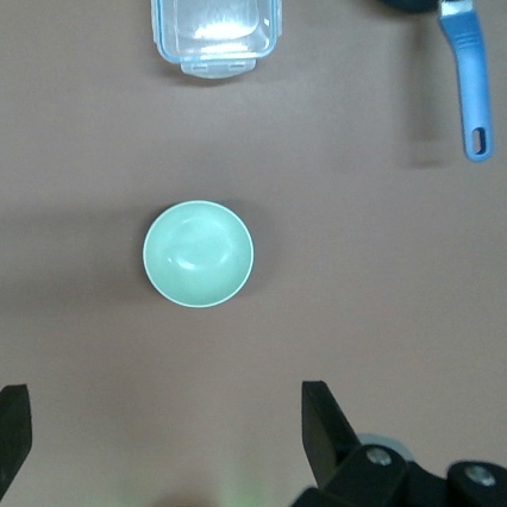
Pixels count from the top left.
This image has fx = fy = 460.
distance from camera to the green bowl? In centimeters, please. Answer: about 59.5 cm
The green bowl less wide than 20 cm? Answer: yep
